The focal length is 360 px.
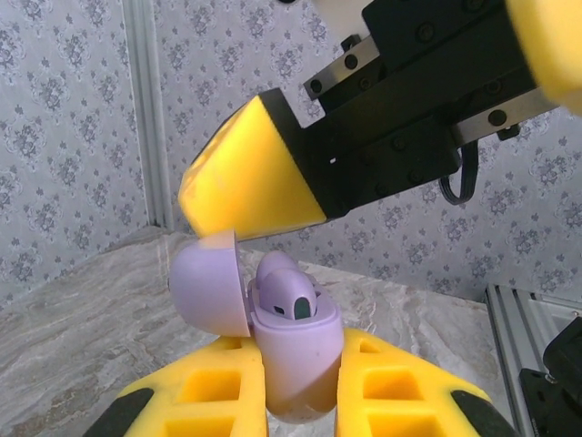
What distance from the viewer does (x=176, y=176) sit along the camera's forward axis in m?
0.820

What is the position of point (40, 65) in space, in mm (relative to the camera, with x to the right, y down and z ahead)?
(-397, -240, 549)

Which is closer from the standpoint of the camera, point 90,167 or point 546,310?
point 546,310

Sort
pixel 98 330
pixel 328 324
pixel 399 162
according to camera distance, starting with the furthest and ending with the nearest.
1. pixel 98 330
2. pixel 399 162
3. pixel 328 324

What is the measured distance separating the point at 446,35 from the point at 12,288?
0.697 m

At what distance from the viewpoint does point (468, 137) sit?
0.441 ft

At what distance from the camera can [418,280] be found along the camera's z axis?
0.716 m

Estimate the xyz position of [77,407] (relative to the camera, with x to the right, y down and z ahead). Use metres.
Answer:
(-0.244, 0.211, 0.396)

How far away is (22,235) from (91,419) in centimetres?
34.1

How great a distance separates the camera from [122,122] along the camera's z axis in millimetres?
721

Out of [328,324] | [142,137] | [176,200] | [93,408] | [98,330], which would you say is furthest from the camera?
[176,200]

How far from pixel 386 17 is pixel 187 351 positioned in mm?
471

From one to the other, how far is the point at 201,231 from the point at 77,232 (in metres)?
0.678

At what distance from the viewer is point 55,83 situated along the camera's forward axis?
57.4 centimetres

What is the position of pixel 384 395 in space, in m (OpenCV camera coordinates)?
(0.018, 0.035, 0.070)

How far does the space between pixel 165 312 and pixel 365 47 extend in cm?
51.2

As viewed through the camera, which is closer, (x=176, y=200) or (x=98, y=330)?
(x=98, y=330)

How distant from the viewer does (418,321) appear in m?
0.562

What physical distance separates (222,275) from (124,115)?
765mm

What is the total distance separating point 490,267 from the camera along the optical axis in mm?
658

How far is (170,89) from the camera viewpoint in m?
0.742

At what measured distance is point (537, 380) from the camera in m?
0.459
